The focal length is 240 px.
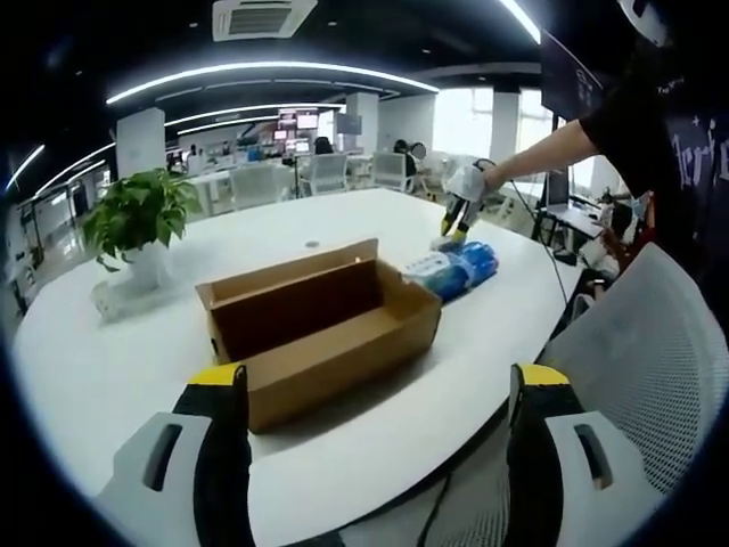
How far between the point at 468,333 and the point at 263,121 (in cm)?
709.9

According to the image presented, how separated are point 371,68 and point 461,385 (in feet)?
17.831

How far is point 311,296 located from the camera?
0.367 meters

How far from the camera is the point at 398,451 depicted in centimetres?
21.1

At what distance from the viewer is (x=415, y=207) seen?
1050 millimetres

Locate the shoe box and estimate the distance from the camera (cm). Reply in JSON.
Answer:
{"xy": [319, 331], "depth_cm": 37.8}

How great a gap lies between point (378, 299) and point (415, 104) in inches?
263.13

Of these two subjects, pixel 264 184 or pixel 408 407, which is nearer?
pixel 408 407

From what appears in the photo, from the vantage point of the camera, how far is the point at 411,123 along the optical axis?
18.611 ft

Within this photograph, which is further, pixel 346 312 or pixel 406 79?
pixel 406 79

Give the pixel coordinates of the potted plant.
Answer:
[137,222]

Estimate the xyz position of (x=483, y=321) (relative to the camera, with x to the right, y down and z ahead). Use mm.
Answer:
(200, 106, 409)

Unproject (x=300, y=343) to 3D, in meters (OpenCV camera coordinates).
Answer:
(-0.117, 0.123, 0.351)

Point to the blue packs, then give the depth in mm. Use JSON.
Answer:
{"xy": [452, 271], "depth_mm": 454}

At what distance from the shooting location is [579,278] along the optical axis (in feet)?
1.805

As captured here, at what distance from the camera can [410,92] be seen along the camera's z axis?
535.4 cm

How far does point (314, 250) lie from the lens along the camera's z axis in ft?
2.119

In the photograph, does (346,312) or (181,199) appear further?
(181,199)

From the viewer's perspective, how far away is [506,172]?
0.452 metres

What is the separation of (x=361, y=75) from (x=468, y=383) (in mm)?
6085
